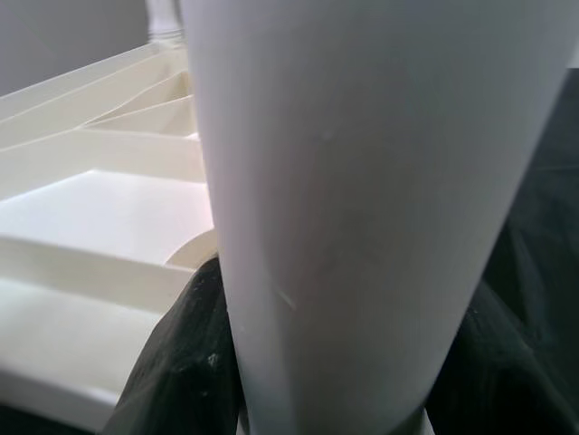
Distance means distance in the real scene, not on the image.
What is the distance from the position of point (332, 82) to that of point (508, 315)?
48mm

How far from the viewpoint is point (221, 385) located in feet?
0.195

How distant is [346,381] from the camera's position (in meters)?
0.055

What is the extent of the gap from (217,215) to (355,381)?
1.30 inches

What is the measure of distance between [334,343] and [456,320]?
20 millimetres

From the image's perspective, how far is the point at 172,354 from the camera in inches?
2.24

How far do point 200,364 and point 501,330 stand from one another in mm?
47

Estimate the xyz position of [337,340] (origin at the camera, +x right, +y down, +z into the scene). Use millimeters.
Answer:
(7, 18, 52)

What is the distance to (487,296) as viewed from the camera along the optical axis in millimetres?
61

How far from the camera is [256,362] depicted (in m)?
0.060

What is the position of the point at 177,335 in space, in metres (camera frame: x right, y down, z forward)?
(-0.018, 0.020, 0.059)

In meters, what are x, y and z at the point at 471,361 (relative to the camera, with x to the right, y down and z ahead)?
(0.028, 0.023, 0.057)

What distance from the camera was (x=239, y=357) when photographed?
0.063m

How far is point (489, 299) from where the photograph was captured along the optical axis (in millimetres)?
61

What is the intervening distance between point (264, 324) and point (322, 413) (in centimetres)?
1.8

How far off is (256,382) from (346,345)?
0.065 ft

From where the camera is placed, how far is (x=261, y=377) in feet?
0.200

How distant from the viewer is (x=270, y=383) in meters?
0.060
